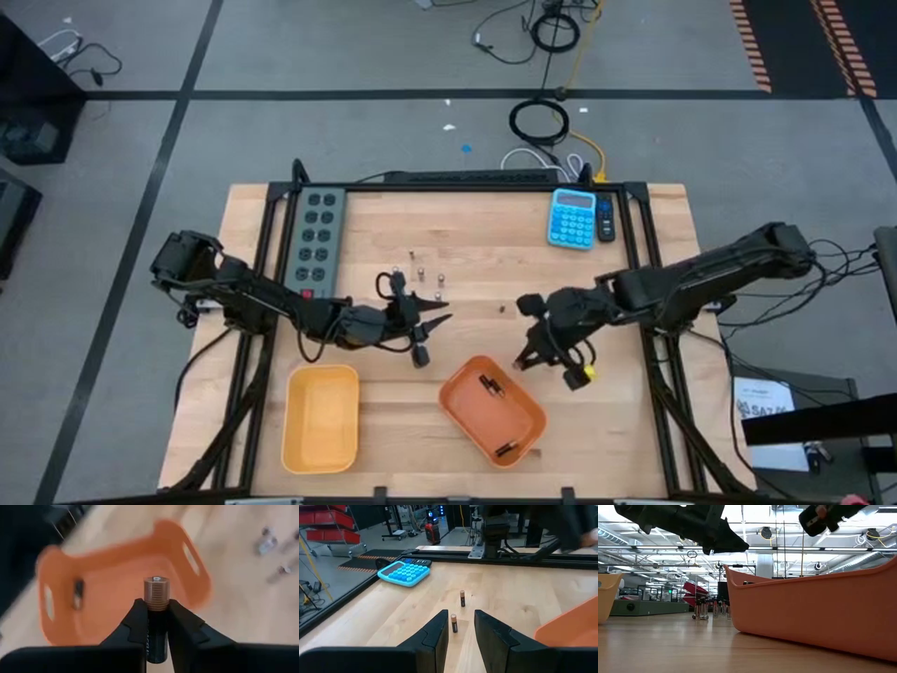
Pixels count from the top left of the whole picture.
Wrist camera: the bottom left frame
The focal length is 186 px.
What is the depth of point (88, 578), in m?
0.31
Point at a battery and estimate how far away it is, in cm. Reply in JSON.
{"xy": [156, 593], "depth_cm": 9.6}
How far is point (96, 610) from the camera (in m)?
0.28
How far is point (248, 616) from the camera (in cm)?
26.9
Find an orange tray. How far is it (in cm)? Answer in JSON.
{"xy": [126, 581], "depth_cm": 30.4}
